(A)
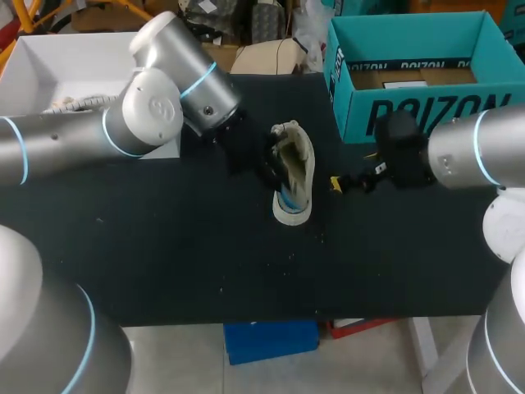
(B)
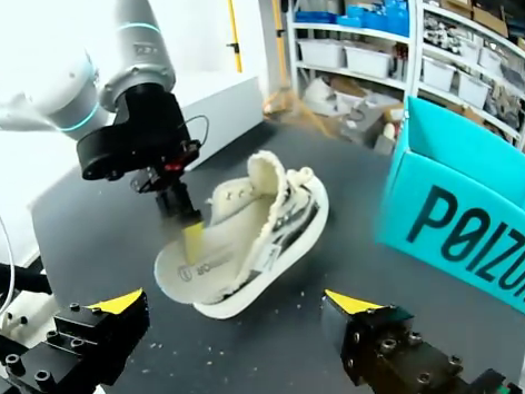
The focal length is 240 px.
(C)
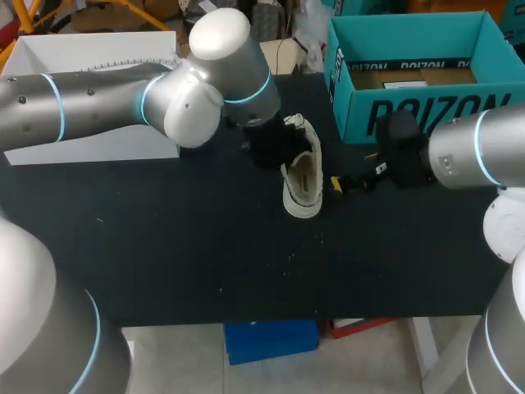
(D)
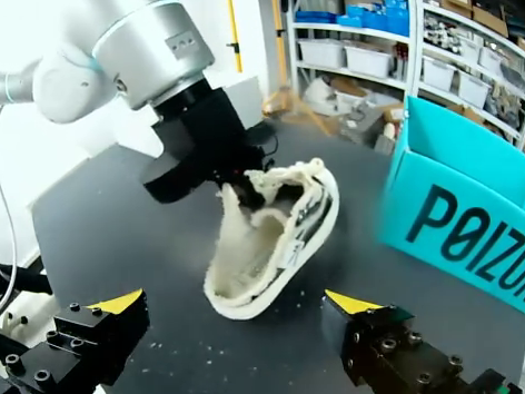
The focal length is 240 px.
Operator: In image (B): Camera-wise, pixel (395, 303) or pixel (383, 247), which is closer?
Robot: Pixel (395, 303), by the look of it.
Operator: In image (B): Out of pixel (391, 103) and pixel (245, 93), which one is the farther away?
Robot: Pixel (391, 103), by depth.
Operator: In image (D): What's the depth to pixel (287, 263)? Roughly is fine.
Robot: Its depth is about 0.23 m.
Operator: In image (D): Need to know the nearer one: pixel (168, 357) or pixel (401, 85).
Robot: It looks like pixel (168, 357) is nearer.
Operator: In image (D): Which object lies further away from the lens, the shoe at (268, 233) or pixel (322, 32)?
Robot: Pixel (322, 32) is the farther one.
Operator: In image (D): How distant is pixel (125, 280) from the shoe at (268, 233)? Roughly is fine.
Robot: That's roughly 0.23 m.
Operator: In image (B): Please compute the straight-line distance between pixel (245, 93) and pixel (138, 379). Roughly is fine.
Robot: Roughly 0.62 m.
